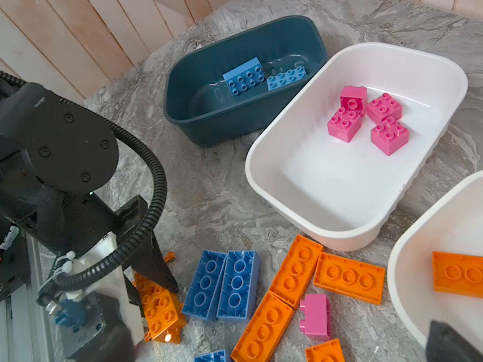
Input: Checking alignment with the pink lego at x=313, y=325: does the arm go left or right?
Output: Right.
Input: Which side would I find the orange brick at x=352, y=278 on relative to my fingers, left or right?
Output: Right.
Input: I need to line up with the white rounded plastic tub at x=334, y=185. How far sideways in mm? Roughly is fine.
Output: 73 millimetres to the right.
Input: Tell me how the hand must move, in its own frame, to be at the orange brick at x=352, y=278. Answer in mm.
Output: 76 millimetres to the right, then 132 millimetres down, then 153 millimetres forward.
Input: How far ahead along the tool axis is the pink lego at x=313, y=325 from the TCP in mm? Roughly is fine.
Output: About 112 millimetres.
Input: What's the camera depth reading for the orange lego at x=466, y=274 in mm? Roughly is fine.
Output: About 260 millimetres.
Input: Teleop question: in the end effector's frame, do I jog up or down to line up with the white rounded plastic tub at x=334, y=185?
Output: Down.
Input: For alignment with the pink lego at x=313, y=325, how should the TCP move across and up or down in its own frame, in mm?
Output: 34 millimetres to the right, then 141 millimetres down.
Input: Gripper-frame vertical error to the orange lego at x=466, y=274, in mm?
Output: 106 millimetres down.
